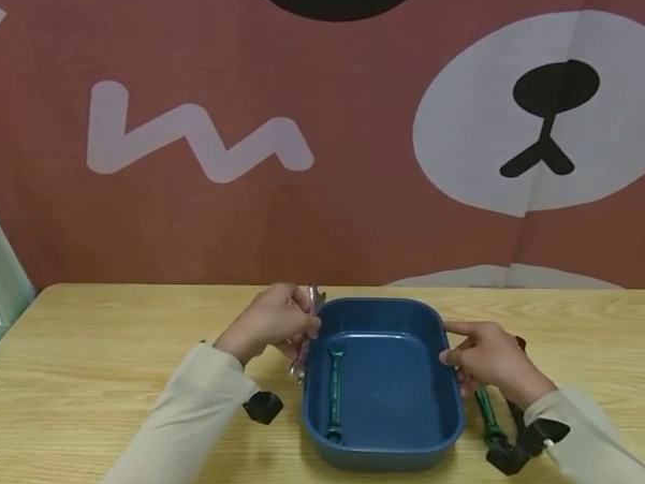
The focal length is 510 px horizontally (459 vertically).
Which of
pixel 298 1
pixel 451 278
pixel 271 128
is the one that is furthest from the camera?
pixel 451 278

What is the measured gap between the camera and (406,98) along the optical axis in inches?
23.74

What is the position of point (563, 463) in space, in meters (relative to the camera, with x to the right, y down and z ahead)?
(0.199, 0.203, 0.409)

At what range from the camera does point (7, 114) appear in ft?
2.075

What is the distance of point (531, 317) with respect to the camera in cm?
72.9

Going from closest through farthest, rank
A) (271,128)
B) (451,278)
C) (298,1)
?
(298,1), (271,128), (451,278)

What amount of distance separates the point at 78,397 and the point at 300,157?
0.423 meters

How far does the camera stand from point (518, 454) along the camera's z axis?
0.429 m

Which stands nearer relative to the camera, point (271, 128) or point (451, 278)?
point (271, 128)

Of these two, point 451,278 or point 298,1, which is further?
point 451,278

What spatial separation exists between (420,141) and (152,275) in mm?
481

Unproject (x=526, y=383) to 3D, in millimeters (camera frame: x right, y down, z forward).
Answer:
(187, 144, 459)

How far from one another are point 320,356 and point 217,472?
205mm

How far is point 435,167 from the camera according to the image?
2.166 feet

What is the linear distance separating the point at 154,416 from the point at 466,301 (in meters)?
0.497

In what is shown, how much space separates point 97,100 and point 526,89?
51.2 centimetres

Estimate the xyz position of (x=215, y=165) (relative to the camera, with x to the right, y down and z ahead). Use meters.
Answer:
(-0.139, -0.110, 0.665)

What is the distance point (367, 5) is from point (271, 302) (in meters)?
0.360

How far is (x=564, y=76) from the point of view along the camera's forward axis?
1.938 ft

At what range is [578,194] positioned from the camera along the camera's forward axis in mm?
680

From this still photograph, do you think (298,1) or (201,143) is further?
(201,143)

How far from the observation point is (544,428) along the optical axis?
0.429 m

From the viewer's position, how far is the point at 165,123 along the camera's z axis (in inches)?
25.01
